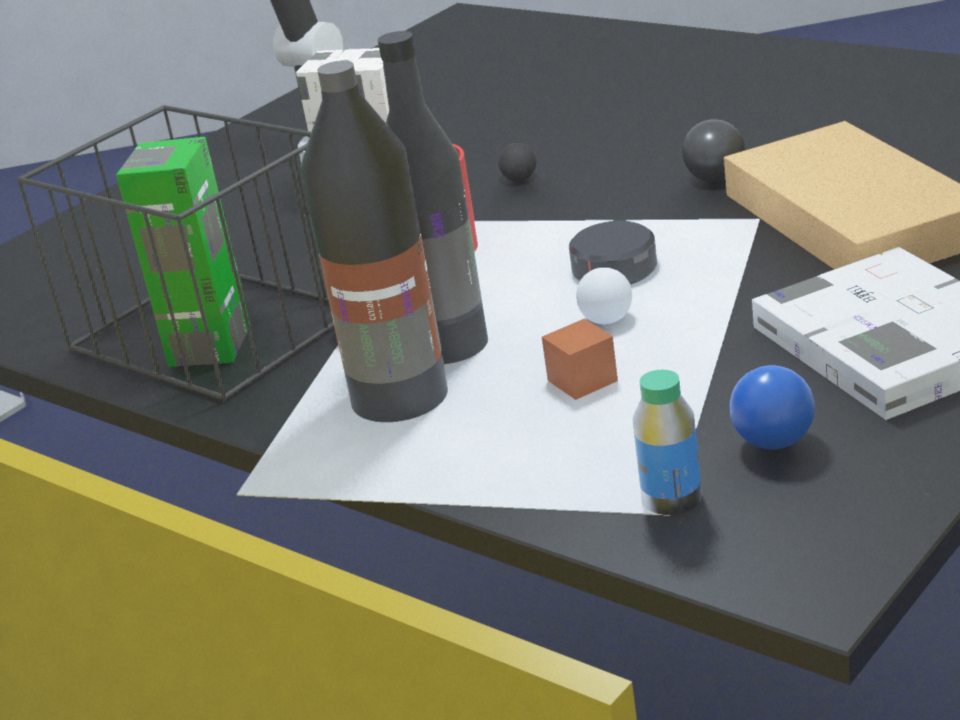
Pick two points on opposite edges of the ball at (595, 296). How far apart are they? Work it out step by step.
Actual size ≈ 5.1 cm
Edge pixels: (576, 296), (632, 296)
Size in the image = 632 - 576 = 56 px
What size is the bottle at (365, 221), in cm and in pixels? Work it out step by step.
Actual size ≈ 31.6 cm
Edge pixels: (333, 61), (405, 419)
Size in the image = sqrt((405 - 333)^2 + (419 - 61)^2) = 365 px
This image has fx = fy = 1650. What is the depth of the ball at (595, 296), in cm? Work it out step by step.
Depth = focal length * actual size / size in the image = 1650 * 5.1 / 56 = 150.3 cm
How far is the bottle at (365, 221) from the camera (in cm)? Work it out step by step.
Depth = focal length * actual size / size in the image = 1650 * 31.6 / 365 = 142.8 cm
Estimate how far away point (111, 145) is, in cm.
399.8
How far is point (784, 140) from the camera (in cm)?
173.9
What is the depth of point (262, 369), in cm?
154.6
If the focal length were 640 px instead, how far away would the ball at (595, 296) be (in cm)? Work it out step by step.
Depth = focal length * actual size / size in the image = 640 * 5.1 / 56 = 58.3 cm
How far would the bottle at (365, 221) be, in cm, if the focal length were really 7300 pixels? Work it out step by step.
Depth = focal length * actual size / size in the image = 7300 * 31.6 / 365 = 632.0 cm
